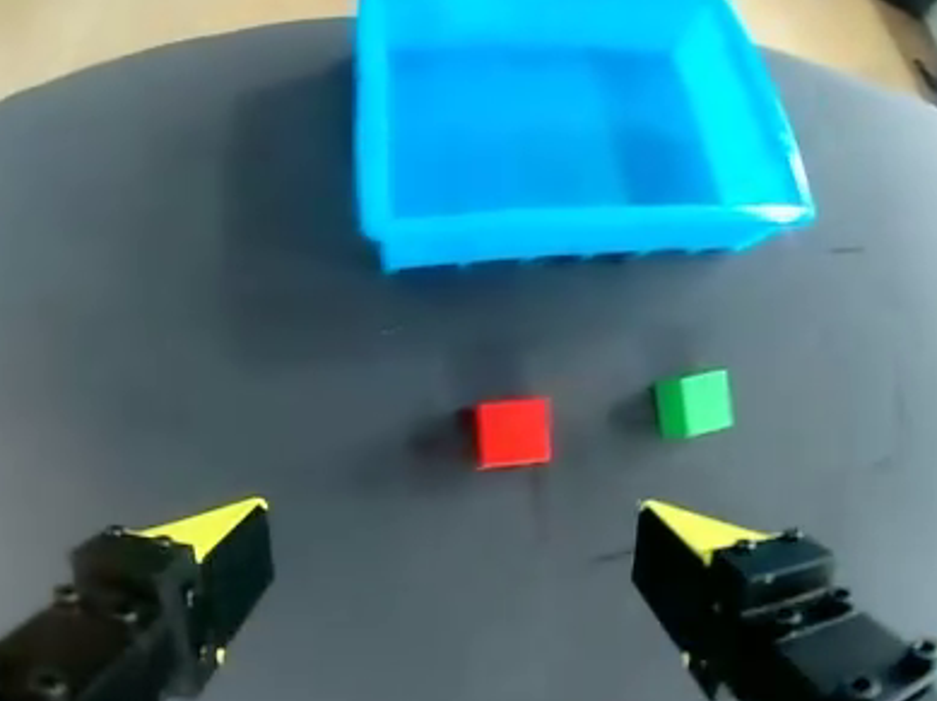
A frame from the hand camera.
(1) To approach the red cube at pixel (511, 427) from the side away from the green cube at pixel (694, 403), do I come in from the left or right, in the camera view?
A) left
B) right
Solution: A)
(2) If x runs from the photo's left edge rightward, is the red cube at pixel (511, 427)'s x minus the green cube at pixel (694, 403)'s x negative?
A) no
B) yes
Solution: B)
